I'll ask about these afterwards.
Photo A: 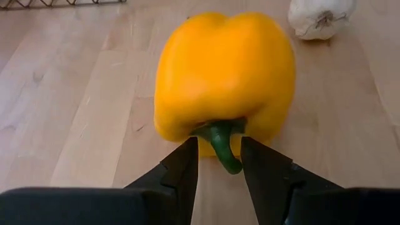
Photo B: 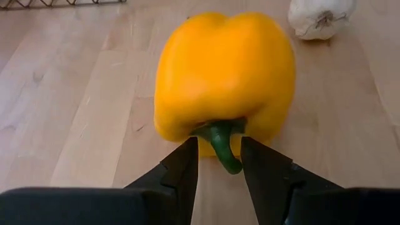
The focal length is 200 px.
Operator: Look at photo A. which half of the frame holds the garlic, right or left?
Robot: right
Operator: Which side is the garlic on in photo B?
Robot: right
